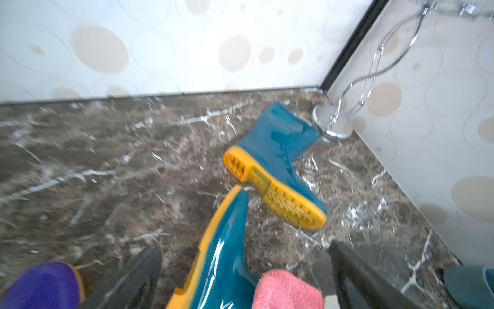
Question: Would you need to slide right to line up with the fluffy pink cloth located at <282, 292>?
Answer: yes

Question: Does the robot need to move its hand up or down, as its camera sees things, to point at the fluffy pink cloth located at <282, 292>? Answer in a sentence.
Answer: The gripper should go down.

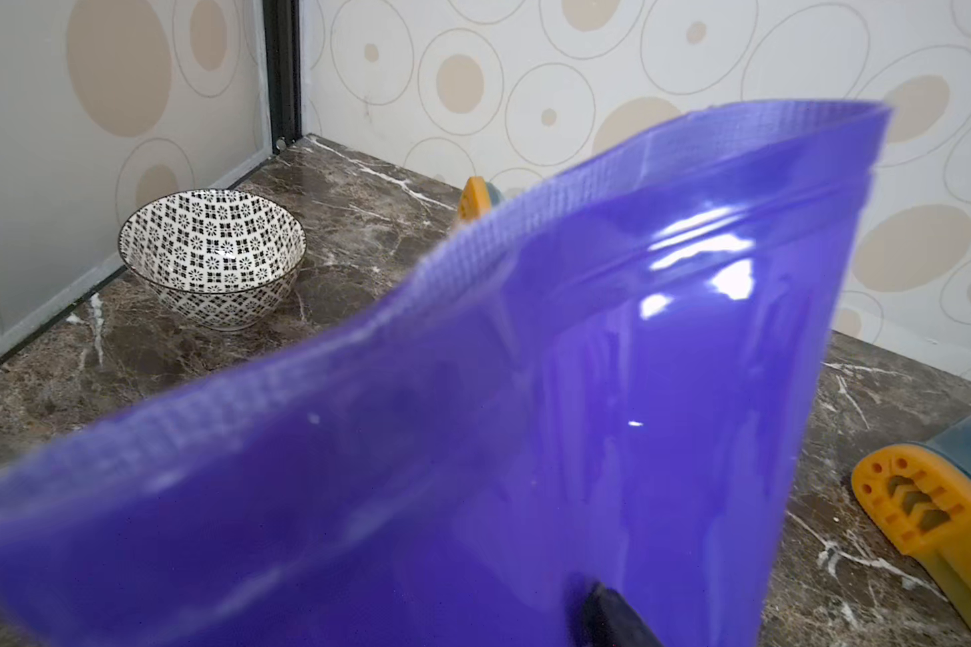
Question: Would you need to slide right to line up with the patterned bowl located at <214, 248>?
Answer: no

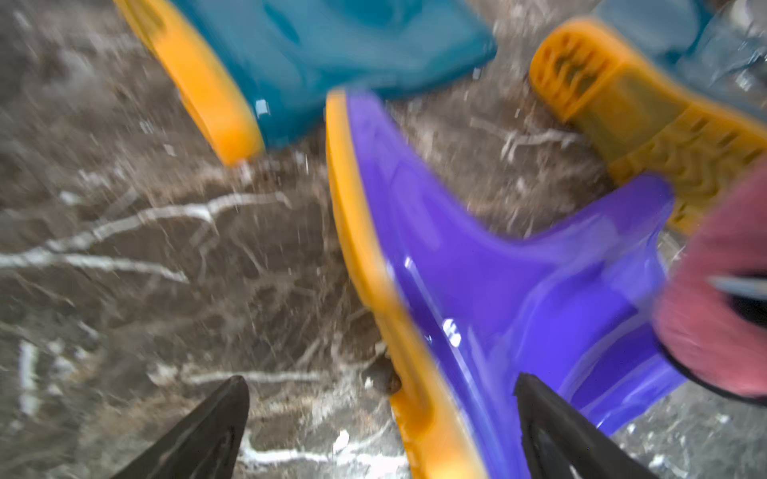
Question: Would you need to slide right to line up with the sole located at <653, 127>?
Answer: yes

